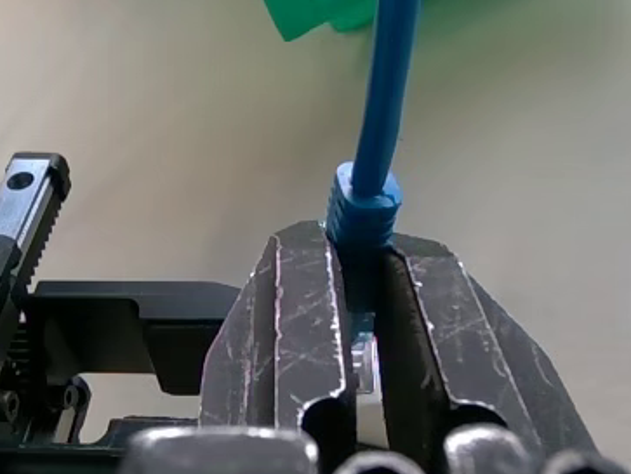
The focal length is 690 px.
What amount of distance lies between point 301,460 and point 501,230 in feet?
0.369

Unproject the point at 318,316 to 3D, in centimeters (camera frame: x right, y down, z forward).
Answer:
(0.0, 0.8, 7.3)

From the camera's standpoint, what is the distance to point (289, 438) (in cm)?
5.5

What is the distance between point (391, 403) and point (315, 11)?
0.398ft

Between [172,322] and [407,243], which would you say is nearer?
[407,243]

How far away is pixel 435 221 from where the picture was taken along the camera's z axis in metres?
0.166

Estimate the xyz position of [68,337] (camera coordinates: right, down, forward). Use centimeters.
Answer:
(-5.0, 2.1, 13.9)

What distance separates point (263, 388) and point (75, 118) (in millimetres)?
219

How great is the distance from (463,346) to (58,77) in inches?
10.07

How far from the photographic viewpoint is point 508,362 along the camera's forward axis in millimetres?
70

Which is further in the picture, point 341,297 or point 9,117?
point 9,117

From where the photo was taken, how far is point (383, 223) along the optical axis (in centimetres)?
8.4

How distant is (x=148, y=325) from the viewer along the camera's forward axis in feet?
0.434

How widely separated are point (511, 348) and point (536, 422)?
0.010 metres

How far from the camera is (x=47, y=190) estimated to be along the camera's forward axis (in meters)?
0.143

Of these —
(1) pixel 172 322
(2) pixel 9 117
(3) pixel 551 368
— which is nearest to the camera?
(3) pixel 551 368

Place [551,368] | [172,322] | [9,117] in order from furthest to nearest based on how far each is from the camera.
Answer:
[9,117]
[172,322]
[551,368]

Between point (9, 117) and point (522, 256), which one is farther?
point (9, 117)

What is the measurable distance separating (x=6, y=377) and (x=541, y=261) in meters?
0.110

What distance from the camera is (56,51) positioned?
29.6cm

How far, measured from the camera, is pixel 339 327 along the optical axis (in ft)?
0.235

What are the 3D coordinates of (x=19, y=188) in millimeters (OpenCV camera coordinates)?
(-62, -10, 144)

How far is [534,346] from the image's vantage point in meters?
0.073
